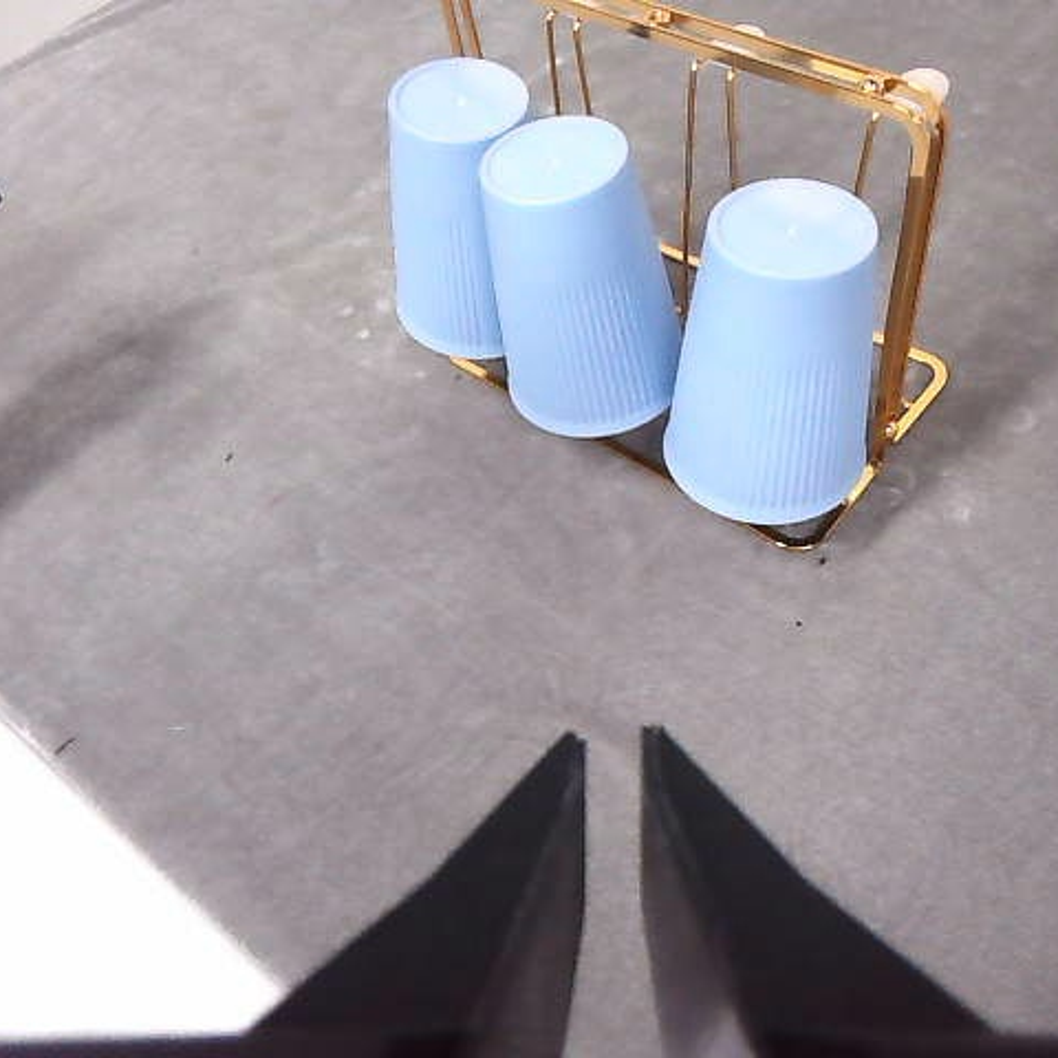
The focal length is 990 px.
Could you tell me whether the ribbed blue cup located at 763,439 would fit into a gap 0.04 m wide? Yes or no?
No

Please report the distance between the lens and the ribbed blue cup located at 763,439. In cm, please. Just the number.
35.1

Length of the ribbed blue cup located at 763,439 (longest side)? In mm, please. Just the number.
122

